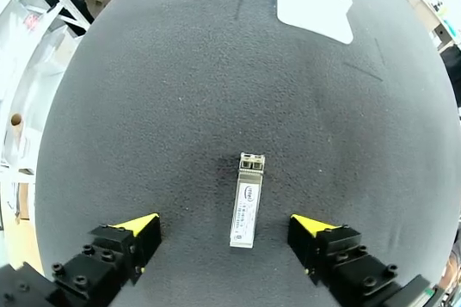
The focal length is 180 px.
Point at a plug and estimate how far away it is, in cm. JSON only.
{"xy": [246, 199], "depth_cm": 10.0}
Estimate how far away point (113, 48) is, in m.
0.129
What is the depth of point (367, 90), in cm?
11.7
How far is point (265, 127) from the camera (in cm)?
11.4
